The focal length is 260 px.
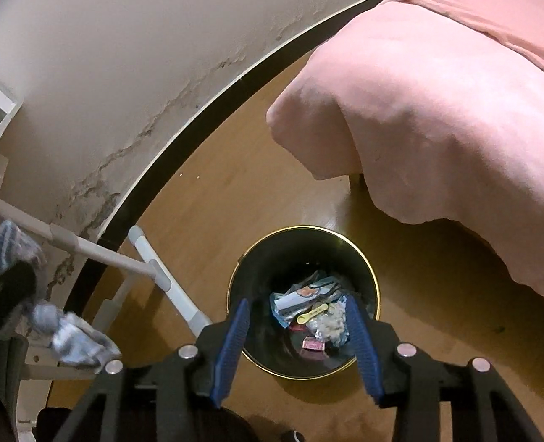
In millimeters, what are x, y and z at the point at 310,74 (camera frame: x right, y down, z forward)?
(44, -191, 293)

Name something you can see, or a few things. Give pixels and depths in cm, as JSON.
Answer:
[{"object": "stained wall", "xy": [128, 103], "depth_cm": 64.9}, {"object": "bin", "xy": [254, 250], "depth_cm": 42.2}]

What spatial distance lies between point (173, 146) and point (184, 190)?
6.58 inches

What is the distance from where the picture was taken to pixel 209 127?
91.4 cm

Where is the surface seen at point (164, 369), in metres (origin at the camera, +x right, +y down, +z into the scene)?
(-0.035, 0.045, 0.067)

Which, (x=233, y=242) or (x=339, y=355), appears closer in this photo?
(x=339, y=355)

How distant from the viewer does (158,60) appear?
0.629 m

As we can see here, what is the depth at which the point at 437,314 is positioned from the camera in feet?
1.572

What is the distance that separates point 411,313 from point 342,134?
436 millimetres

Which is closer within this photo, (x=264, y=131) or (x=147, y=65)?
(x=147, y=65)

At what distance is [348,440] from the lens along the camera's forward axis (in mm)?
428

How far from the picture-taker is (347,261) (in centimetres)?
42.9

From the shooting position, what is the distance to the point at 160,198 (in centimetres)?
88.5

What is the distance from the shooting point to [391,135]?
0.258 m

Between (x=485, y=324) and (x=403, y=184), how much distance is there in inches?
18.09

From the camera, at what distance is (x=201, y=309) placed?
0.672 meters

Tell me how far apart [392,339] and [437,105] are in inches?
9.41

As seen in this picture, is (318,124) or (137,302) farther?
(137,302)
